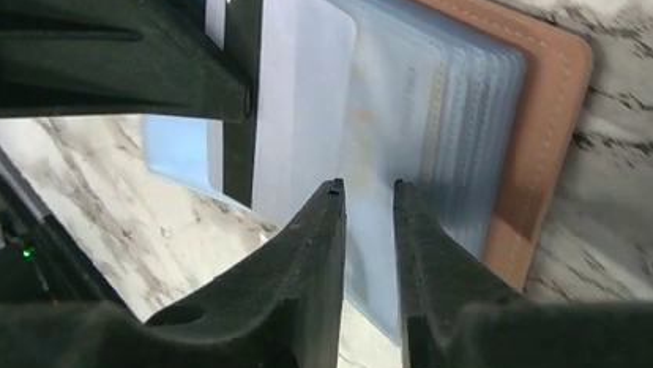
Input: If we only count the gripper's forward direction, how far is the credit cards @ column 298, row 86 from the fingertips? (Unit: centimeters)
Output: 3.6cm
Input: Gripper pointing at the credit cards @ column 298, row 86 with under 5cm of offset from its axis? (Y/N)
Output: Y
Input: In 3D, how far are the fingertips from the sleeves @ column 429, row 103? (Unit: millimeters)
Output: 28mm
